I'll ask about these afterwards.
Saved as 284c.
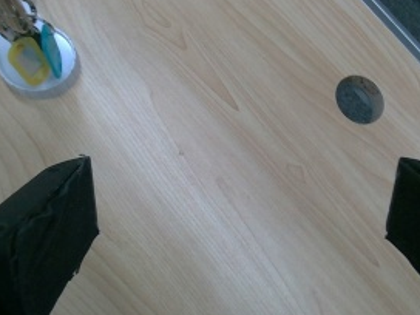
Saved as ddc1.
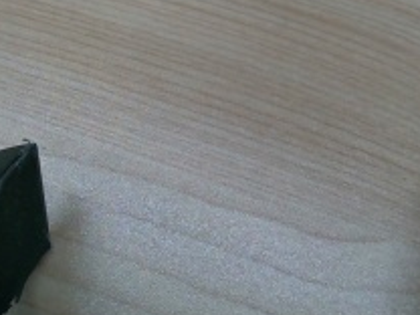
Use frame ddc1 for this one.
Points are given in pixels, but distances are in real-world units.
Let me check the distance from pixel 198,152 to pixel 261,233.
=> The 3D distance between pixel 198,152 and pixel 261,233 comes to 2.4 cm.
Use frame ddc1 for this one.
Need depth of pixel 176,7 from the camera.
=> The camera sees pixel 176,7 at a depth of 12.6 cm.
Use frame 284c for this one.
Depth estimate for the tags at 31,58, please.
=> Measured from the camera, the tags at 31,58 are 23.1 cm away.
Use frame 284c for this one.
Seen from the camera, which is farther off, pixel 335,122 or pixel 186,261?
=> When pixel 335,122 and pixel 186,261 are compared by camera distance, the farther is pixel 335,122.
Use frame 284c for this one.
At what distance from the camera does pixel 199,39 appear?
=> The camera is separated from pixel 199,39 by 30.1 cm.
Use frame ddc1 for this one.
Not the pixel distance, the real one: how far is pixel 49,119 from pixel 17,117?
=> Between pixel 49,119 and pixel 17,117, the distance is 0.8 cm.
